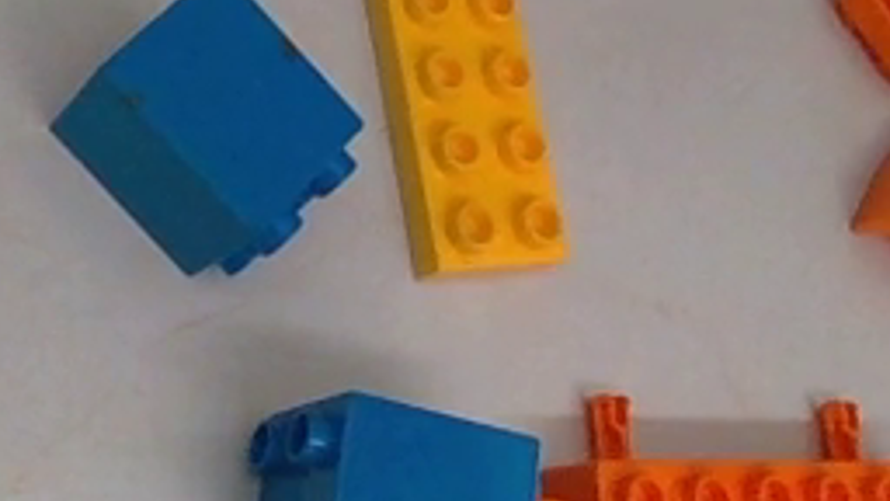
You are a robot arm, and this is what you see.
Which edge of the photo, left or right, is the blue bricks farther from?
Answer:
right
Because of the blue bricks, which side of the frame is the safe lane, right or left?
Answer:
right
